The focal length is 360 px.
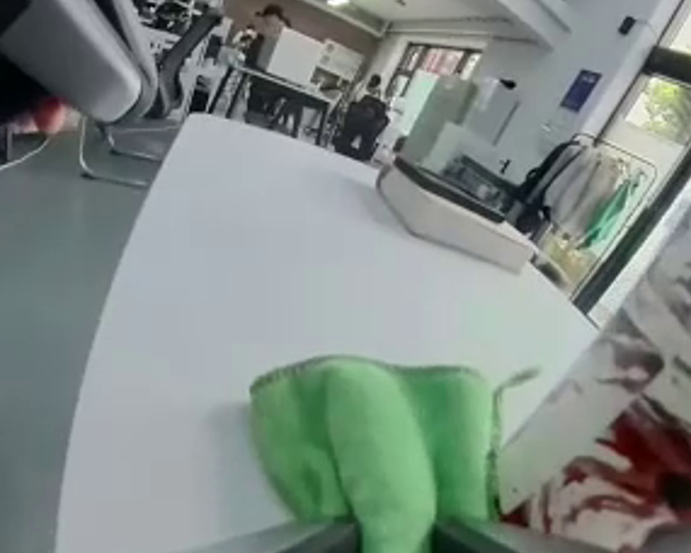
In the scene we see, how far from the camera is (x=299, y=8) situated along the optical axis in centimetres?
573.5

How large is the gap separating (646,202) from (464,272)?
3.238 m

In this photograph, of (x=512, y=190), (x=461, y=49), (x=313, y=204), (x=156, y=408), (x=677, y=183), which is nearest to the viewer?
(x=156, y=408)

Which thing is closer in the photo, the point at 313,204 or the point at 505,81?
the point at 313,204

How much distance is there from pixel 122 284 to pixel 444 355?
200 mm

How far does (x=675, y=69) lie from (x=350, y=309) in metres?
4.117

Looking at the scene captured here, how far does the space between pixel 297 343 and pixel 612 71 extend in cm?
410.1

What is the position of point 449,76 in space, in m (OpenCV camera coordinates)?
(1.256, -2.601, 4.376)

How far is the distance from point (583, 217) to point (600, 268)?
22.41 inches

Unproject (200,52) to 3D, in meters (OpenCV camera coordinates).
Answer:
(-1.483, -2.263, 3.426)

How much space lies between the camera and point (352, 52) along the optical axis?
621.6 centimetres

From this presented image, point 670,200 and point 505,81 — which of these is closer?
point 670,200

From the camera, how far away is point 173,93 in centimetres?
186.2

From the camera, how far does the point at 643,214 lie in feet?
8.292

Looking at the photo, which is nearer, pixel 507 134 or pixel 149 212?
pixel 149 212

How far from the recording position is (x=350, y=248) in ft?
1.075

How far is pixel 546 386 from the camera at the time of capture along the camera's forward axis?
0.259m

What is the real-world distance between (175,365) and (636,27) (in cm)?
439.5

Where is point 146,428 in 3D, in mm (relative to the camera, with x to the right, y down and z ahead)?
(-75, 53, 122)

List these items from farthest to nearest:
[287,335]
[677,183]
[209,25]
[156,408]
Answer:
[677,183] > [209,25] > [287,335] > [156,408]

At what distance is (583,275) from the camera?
3049 mm

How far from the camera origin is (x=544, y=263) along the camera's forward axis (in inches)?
139.50

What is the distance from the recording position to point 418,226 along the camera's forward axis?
436mm
